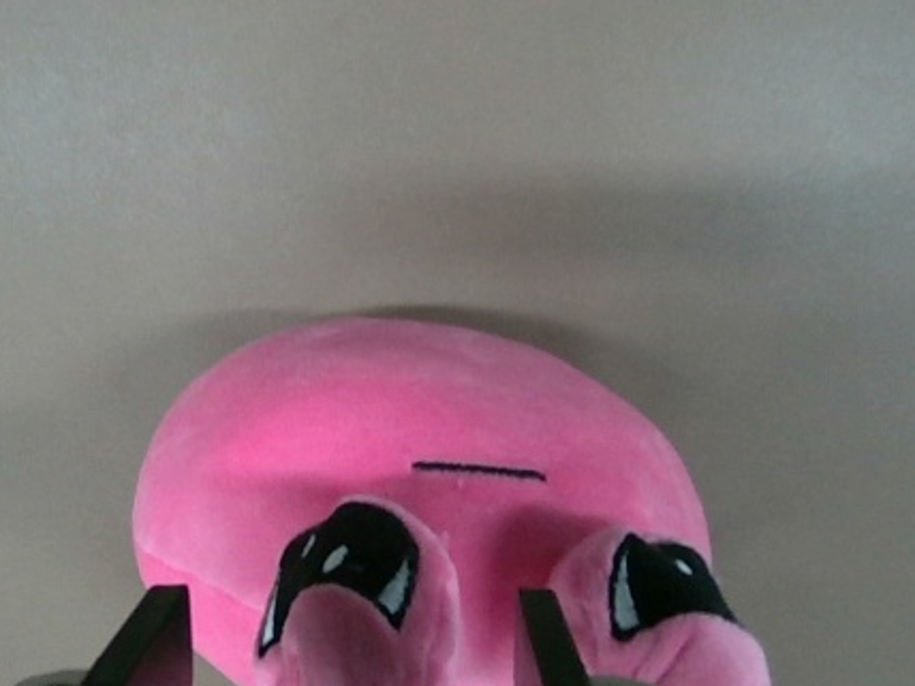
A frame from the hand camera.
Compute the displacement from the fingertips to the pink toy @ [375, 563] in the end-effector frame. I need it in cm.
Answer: Right 0.5 cm, up 1.5 cm and forward 1.0 cm.
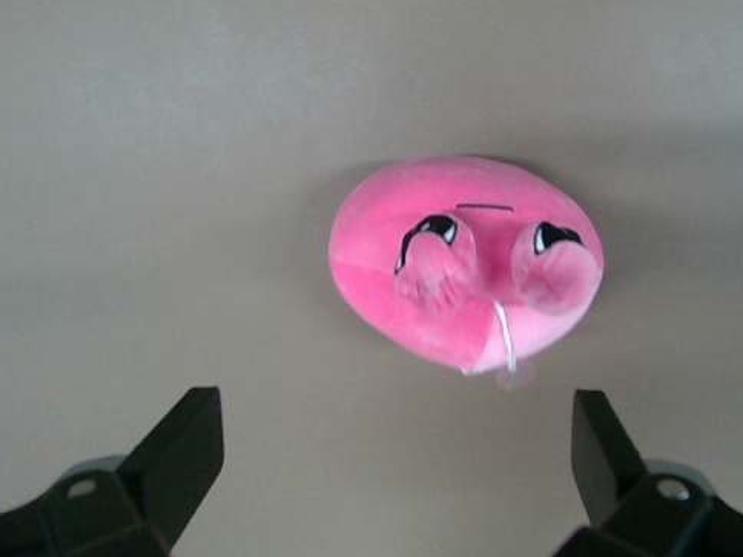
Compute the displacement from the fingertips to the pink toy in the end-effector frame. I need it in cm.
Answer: Right 2.5 cm, up 2.1 cm and forward 14.8 cm.
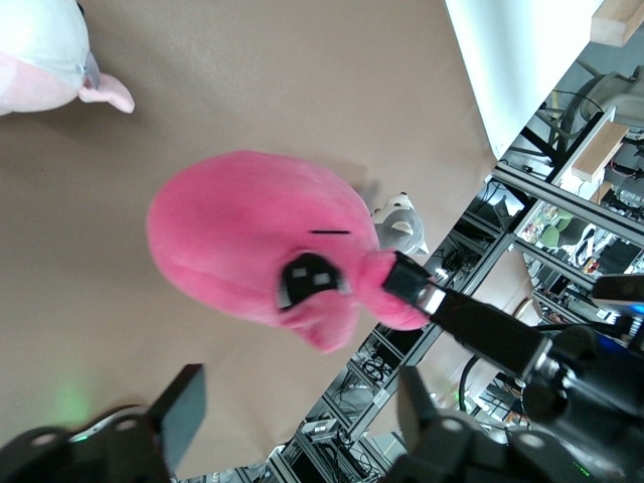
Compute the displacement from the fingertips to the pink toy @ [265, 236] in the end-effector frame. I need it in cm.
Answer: Left 3.6 cm, up 5.7 cm and forward 13.9 cm.
